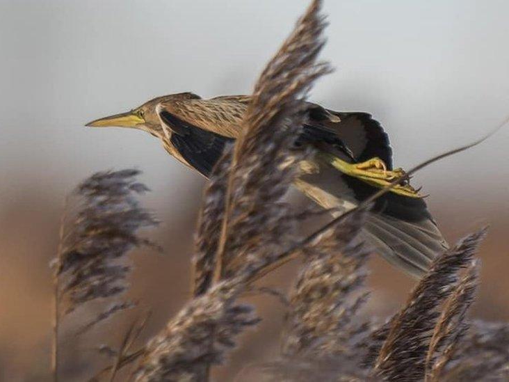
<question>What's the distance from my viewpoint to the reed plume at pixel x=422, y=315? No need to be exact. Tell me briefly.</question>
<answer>Roughly 1.3 m.</answer>
